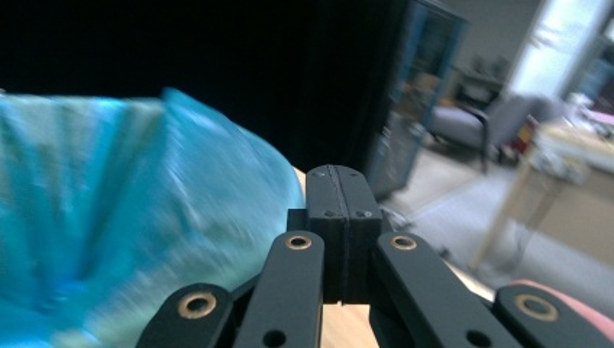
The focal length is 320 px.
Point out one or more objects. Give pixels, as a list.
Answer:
- blue bag [109, 210]

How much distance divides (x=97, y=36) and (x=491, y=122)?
3.053 m

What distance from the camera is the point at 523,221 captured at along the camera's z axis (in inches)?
53.59

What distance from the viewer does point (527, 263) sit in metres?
1.713

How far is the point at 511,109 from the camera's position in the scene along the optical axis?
2819mm

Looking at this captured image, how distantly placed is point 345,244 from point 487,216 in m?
2.380

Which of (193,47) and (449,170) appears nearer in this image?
(193,47)

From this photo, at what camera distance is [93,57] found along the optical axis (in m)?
1.020

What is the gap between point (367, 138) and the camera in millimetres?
1499

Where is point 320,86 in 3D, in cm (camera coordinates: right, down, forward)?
(7.1, -42.2, 152.3)

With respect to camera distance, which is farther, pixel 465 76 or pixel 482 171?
pixel 465 76

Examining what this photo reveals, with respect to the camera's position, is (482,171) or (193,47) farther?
(482,171)

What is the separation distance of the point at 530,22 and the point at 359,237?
5247 millimetres

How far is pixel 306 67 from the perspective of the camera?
1509 millimetres

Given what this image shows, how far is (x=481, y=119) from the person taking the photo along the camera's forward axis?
285.6 centimetres

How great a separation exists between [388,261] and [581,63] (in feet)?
15.509

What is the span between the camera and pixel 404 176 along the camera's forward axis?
6.651 ft

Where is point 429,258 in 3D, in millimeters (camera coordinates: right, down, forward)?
(26, 18, 66)
